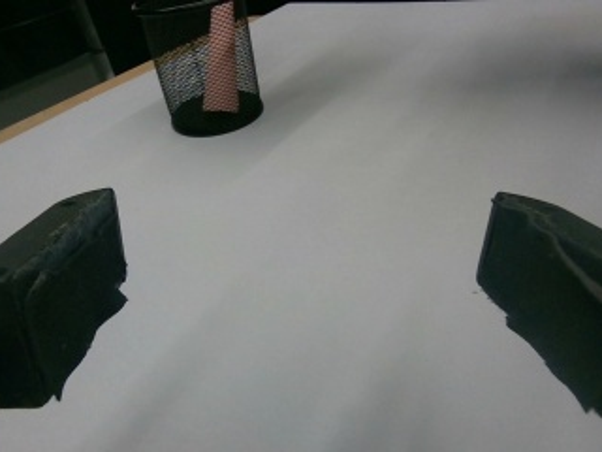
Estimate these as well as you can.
distance camera the surface at 478,185
Its depth is about 24.8 cm.
Compute the depth of the surface at 311,168 in camera coordinates.
Estimated at 28.1 cm.
Which is closer: the surface at 158,251, the surface at 546,371?
I'd say the surface at 546,371.
Does the surface at 328,432 appear closer to the camera than the surface at 224,108 in this picture? Yes or no?
yes
Camera-to-surface at 360,91 range?
Roughly 37.1 cm.
What's the as-the-crow-flies distance from the surface at 546,371 to the surface at 360,91?
They're about 28.1 cm apart.
